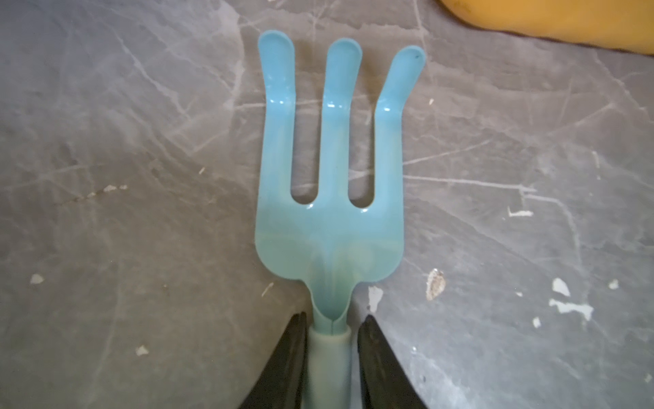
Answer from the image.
Prompt: Horizontal and vertical move so the jaws point at the light blue hand rake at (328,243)? Measure in cm. Return JSON. Positive means right and up.
Response: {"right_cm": 0.0, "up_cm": 2.6}

Prompt: What's the approach distance from the fingertips to the light blue hand rake? Measure in cm. Return JSON.
Response: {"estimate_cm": 2.0}

